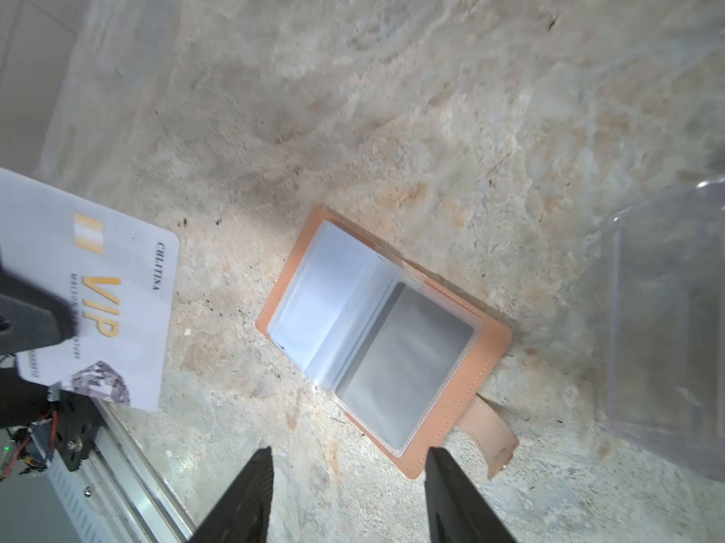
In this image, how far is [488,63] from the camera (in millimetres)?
211

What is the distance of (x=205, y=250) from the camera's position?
29.6 cm

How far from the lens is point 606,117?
0.181 meters

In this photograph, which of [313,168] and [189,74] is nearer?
[313,168]

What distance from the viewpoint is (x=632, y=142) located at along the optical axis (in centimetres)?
17.5

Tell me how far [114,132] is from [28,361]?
375 millimetres

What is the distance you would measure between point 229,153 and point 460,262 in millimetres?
239

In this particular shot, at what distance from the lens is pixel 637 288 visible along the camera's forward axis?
0.165 metres

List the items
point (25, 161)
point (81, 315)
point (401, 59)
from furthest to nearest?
point (25, 161) > point (401, 59) > point (81, 315)

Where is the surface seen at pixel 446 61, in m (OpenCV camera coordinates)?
(0.058, -0.136, 0.223)

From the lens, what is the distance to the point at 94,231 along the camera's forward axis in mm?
111

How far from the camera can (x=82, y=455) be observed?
324 millimetres

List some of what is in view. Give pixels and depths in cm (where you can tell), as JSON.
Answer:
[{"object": "clear stand", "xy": [681, 328]}, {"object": "white credit card", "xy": [88, 291], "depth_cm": 11.9}, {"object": "tan-pink card holder", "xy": [490, 338], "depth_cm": 18.5}]

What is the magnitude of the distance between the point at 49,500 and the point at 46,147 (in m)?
0.474

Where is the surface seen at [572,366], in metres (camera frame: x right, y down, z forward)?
(0.116, 0.050, 0.171)

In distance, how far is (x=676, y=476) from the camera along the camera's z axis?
5.89 inches

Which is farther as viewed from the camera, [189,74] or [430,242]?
[189,74]

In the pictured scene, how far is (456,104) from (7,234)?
24.2cm
